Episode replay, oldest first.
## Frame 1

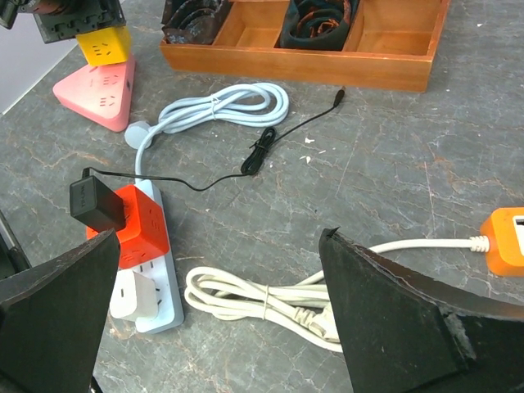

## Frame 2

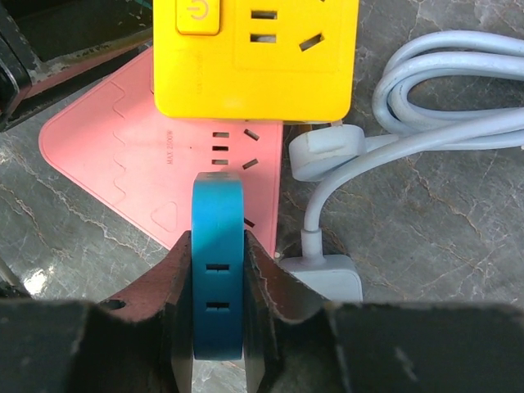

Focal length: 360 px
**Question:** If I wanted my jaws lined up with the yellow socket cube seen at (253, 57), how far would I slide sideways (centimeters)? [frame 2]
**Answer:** 1.1 centimetres to the right

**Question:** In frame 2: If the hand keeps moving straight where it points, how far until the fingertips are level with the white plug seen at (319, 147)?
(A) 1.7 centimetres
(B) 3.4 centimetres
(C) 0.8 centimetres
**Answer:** B

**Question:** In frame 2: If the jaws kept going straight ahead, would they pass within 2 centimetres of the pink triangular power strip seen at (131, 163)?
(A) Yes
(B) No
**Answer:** B

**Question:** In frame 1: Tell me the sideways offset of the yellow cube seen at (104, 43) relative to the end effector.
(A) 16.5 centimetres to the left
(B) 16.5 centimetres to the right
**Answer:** A

